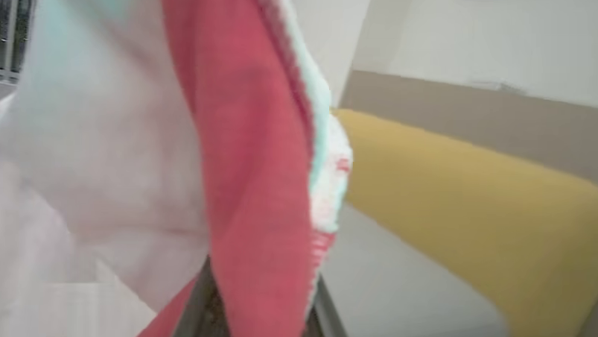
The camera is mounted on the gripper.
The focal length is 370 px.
Question: Which one is deeper in the image, the surface at <516, 203> or the surface at <84, 262>?
Answer: As for the surface at <84, 262> and the surface at <516, 203>, the farther away is the surface at <84, 262>.

Question: Is the surface at <581, 95> nearer to the point the photo was taken from than the surface at <404, 186>? (Y/N)
Answer: N

Question: Figure out whether the surface at <425, 136> or the surface at <108, 301> is nearer the camera.
Answer: Comparing the surface at <108, 301> and the surface at <425, 136>, the smaller distance from the camera belongs to the surface at <108, 301>.

